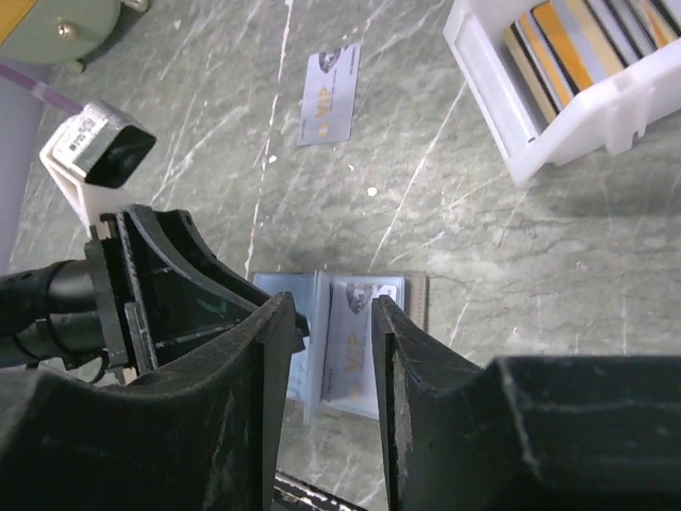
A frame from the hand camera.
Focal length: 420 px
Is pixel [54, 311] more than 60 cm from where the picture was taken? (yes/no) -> No.
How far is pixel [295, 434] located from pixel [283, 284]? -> Approximately 11.6 cm.
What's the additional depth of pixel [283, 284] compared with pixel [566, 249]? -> Approximately 9.4 cm.
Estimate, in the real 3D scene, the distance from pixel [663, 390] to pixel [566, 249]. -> Approximately 23.6 cm.
